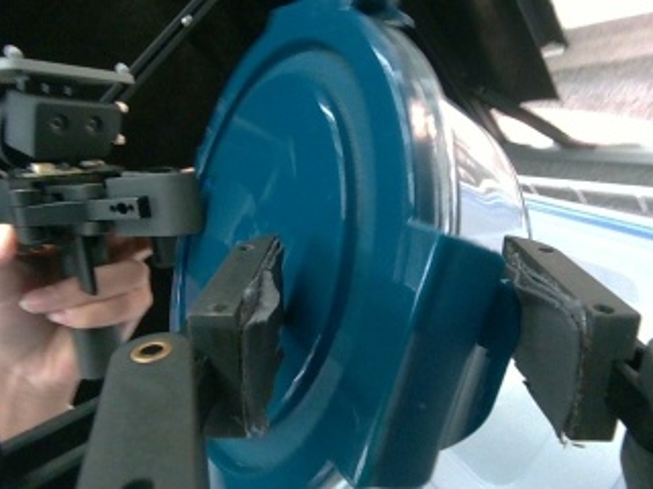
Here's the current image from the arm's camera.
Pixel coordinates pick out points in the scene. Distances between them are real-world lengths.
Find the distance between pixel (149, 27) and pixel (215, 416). about 1.205 meters
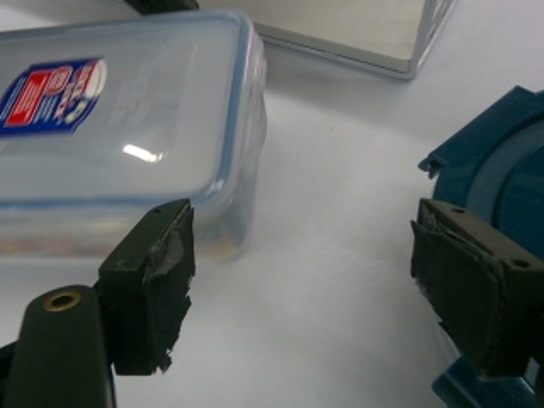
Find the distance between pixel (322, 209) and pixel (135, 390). about 0.130 meters
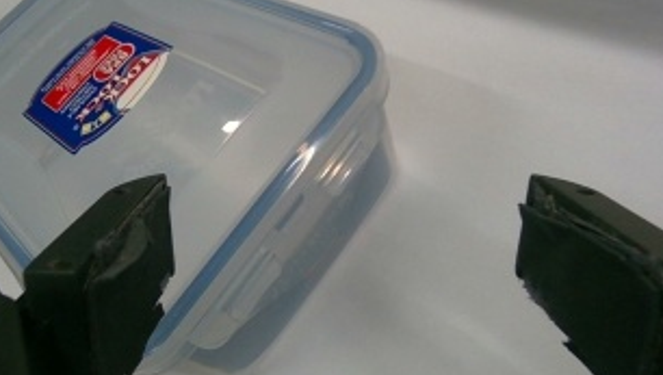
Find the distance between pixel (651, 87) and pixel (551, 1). about 0.062 meters
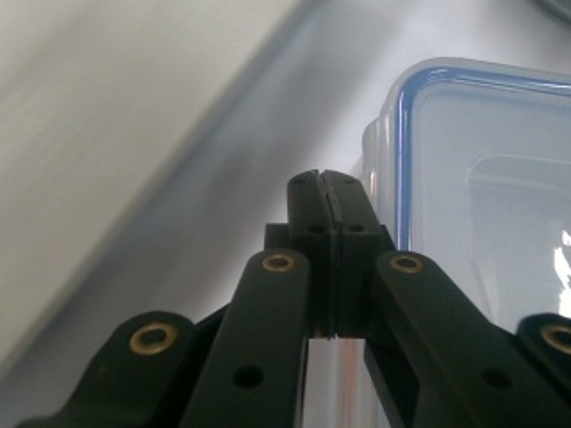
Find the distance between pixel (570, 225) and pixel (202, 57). about 0.186 meters
